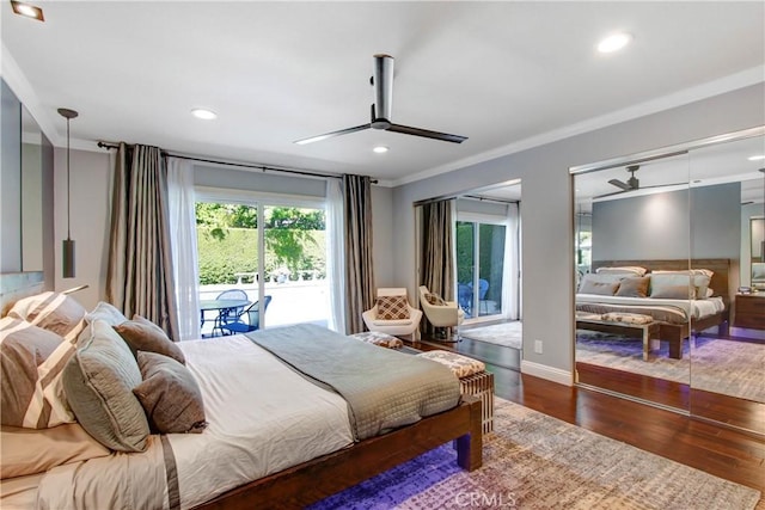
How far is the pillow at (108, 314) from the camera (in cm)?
226.0
